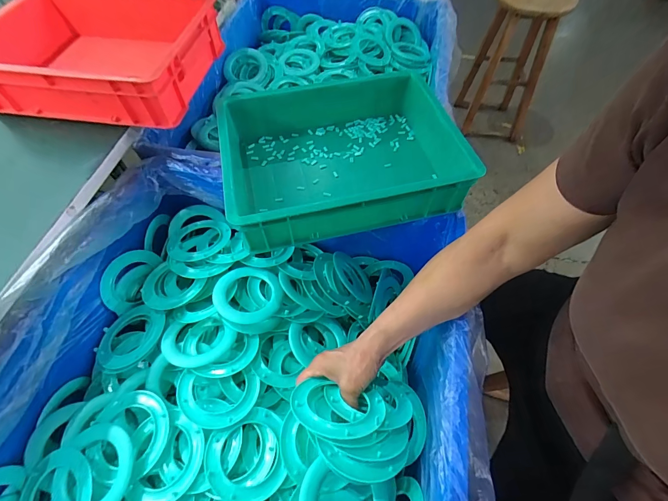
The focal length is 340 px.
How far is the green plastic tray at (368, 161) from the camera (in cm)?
53.2
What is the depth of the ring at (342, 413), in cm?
38.9
